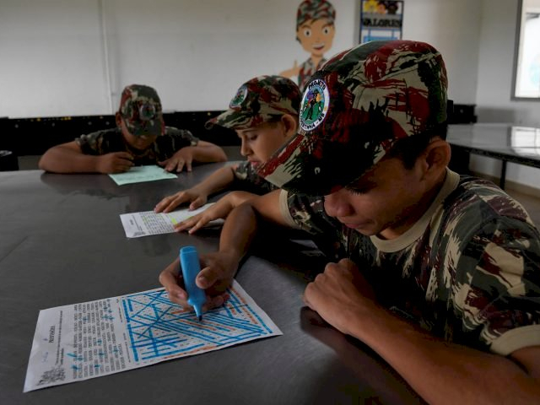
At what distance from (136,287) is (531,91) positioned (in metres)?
4.18

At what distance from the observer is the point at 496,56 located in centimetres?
421

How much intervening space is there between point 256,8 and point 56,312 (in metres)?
3.61

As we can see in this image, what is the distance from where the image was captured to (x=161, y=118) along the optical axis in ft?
6.36

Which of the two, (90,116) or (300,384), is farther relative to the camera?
(90,116)

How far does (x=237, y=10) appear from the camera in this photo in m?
3.72

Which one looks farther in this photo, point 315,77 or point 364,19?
point 364,19

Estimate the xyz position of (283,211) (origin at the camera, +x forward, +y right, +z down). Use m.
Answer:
(0.92, 0.03, 0.02)

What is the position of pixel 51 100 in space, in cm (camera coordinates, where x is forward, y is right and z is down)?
(351, -177, -82)

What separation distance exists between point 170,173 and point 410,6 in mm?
3372

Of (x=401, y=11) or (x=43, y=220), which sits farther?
(x=401, y=11)

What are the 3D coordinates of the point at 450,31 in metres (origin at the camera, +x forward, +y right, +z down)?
(4.32, 1.77, -1.67)

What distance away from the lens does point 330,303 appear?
59 cm

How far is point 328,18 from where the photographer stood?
390 centimetres

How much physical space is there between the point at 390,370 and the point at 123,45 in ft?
12.0

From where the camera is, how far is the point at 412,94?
52 centimetres

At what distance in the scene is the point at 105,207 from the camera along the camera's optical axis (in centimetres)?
129

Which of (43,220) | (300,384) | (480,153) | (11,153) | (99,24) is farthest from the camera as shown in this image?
(99,24)

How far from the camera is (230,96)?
3.86m

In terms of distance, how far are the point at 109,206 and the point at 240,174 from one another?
0.46m

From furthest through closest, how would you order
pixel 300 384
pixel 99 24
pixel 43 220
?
1. pixel 99 24
2. pixel 43 220
3. pixel 300 384

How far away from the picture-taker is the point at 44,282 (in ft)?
2.50

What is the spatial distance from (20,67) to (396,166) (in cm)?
372
